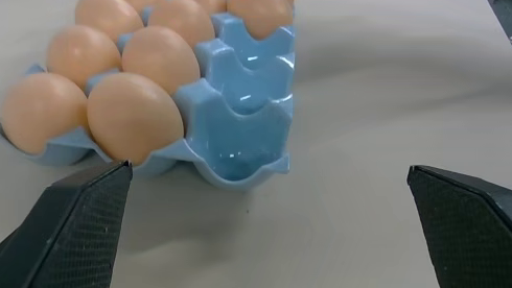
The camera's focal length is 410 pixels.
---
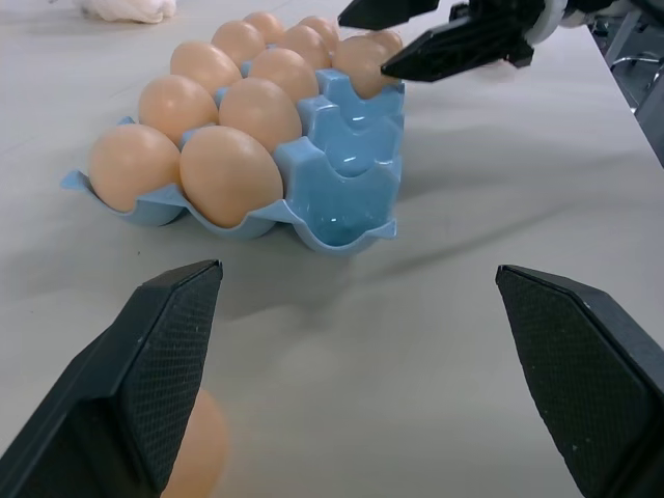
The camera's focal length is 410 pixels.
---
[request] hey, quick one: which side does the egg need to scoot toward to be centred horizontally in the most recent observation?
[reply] right
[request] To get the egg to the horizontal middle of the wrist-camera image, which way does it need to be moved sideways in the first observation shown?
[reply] right
